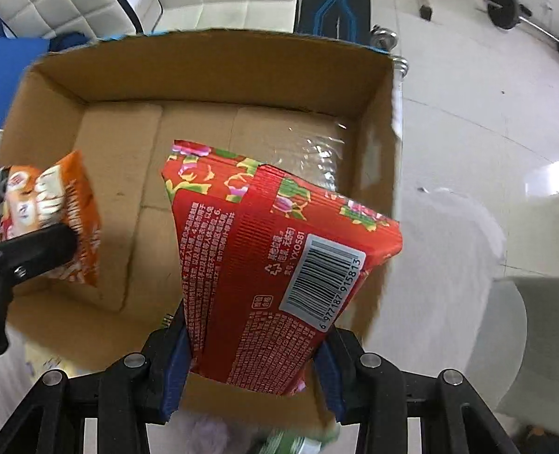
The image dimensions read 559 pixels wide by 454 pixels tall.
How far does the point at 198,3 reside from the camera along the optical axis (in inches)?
23.85

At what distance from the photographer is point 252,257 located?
72 mm

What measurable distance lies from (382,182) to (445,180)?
1.016 metres

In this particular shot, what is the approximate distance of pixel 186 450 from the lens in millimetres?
250

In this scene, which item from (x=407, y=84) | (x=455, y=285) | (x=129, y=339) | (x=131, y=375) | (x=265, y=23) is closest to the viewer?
(x=131, y=375)

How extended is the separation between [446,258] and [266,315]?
24.7cm

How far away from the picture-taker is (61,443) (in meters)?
0.036

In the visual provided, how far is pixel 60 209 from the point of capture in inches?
4.55

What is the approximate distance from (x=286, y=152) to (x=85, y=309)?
0.861ft

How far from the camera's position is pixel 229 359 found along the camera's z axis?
3.73 inches

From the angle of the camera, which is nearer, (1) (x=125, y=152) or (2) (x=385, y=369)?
(2) (x=385, y=369)

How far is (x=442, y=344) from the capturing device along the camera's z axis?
25.1 cm

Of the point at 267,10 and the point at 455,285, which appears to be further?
the point at 267,10

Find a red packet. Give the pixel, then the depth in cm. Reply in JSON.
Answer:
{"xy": [272, 268], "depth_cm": 7.4}

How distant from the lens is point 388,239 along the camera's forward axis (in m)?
0.072

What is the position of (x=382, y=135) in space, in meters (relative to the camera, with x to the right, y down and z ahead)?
(0.070, -0.061, 0.179)

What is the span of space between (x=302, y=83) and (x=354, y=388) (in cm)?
21.5

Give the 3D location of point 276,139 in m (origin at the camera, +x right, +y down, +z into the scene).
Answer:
(-0.002, -0.081, 0.259)
